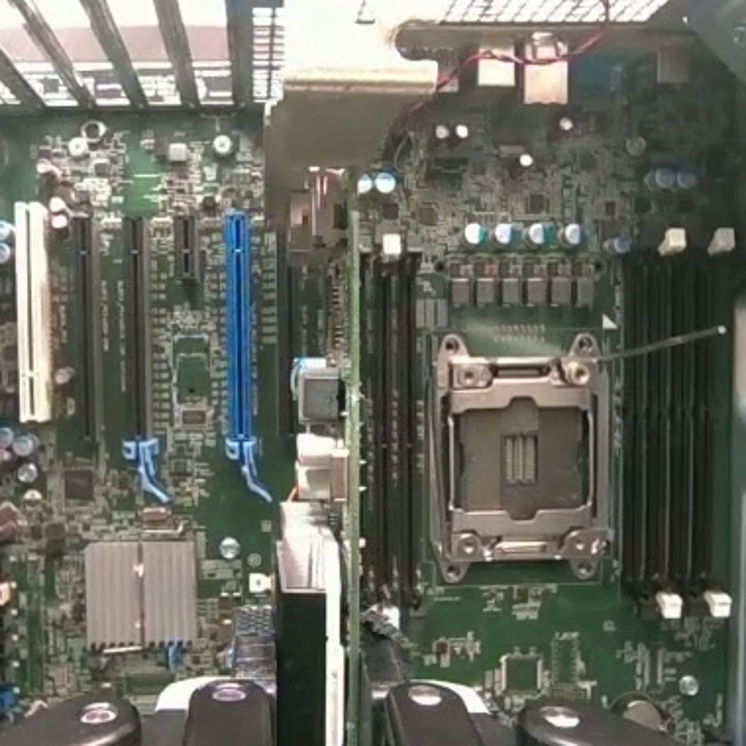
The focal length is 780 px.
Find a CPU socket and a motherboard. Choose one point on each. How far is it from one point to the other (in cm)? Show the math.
CPU socket: at (517, 425), depth ≈ 31.8 cm
Motherboard: at (517, 275), depth ≈ 31.8 cm
Gap in the image plane ≈ 6.1 cm
Depth gap = 31.8 - 31.8 = 0.0 cm
Total distance = sqrt(gap in the image plane^2 + depth gap^2) = sqrt(6.1^2 + 0.0^2) = 6.1 cm
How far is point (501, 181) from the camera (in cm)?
31.6
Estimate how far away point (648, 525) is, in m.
0.321
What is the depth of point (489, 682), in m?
0.326
